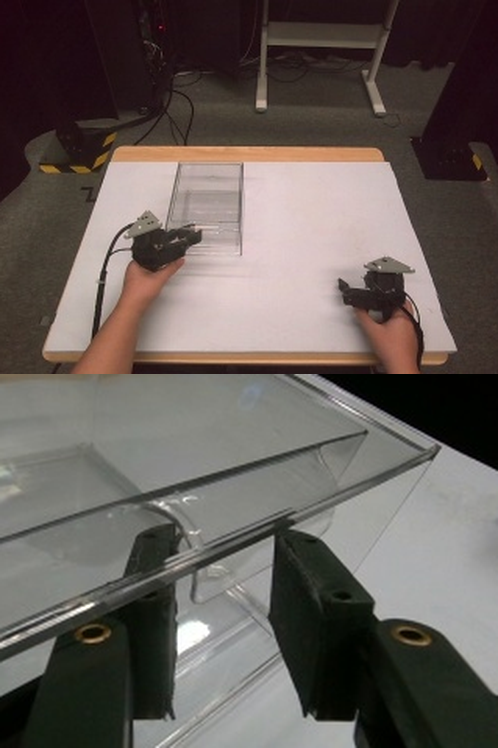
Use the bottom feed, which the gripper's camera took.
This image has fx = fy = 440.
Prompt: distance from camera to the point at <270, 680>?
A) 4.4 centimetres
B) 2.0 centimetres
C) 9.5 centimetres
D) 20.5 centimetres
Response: D)

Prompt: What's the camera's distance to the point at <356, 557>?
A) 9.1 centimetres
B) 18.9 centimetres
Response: B)

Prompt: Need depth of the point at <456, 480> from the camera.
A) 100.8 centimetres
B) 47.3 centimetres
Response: B)

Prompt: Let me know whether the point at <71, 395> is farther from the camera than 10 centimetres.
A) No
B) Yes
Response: B)

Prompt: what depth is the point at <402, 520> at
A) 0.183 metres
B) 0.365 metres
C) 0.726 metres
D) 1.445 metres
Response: B)

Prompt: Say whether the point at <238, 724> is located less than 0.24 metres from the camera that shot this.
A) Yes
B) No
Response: A)

